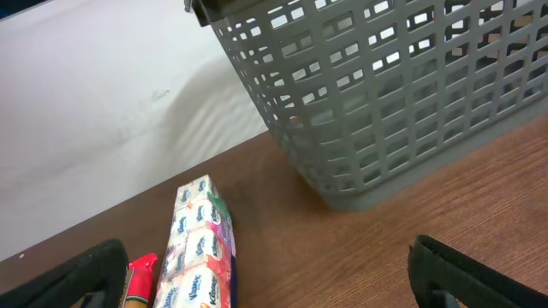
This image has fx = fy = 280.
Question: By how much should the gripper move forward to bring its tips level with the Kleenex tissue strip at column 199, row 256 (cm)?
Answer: about 12.7cm

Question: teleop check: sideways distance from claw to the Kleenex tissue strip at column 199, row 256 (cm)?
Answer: 7.3cm to the left

